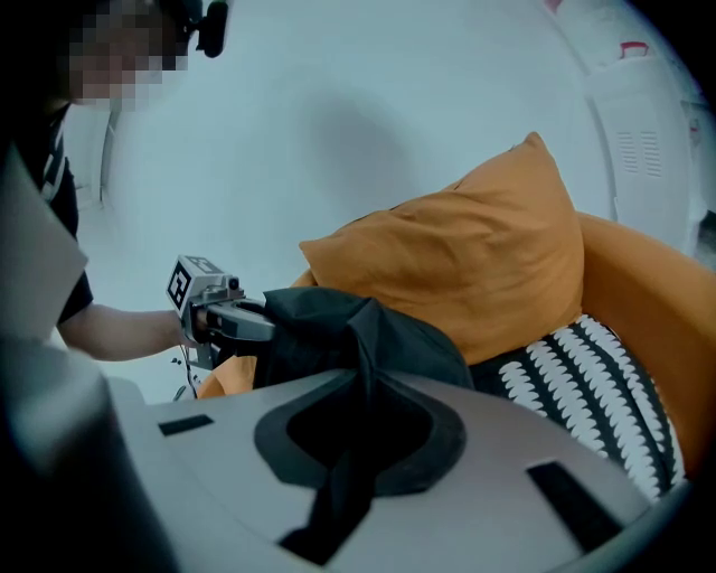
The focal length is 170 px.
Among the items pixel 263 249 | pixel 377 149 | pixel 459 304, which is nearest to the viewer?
pixel 459 304

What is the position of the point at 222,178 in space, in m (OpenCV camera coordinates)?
(-0.489, -0.371, 0.428)

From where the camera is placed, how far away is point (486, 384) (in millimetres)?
227

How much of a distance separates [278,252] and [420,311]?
49.3 cm

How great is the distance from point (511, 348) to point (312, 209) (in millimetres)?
566

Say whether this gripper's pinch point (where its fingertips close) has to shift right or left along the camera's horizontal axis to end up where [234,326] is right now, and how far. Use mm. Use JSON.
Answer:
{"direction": "left", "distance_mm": 151}

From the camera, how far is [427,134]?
30.5cm

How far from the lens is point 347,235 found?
0.286 m

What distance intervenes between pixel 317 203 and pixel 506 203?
1.420 feet

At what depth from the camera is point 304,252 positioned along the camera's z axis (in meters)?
0.332

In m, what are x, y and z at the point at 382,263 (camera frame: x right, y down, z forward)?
(0.030, -0.033, 0.254)

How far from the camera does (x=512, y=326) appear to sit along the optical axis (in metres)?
0.212

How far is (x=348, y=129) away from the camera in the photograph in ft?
1.088

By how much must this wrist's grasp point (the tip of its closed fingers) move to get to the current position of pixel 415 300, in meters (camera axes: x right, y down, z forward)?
(0.087, -0.030, 0.142)

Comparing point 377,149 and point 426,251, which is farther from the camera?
point 377,149

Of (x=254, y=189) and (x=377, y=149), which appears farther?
(x=254, y=189)

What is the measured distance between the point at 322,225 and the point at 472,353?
471 millimetres

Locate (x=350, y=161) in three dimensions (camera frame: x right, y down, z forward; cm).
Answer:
(-3.0, -31.2, 37.2)

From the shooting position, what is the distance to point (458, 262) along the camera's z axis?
0.707 feet

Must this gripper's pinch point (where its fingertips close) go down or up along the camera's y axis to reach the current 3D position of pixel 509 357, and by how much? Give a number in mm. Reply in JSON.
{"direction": "down", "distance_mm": 79}

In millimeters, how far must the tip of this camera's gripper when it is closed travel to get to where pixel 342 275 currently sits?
193

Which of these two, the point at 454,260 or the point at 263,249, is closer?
the point at 454,260

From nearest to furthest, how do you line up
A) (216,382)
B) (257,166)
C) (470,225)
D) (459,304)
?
(470,225)
(459,304)
(257,166)
(216,382)

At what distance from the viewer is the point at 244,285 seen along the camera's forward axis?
615 millimetres

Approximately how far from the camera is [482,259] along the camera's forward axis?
0.203 metres

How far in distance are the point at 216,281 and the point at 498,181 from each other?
1.463 feet

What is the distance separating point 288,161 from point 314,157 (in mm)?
84
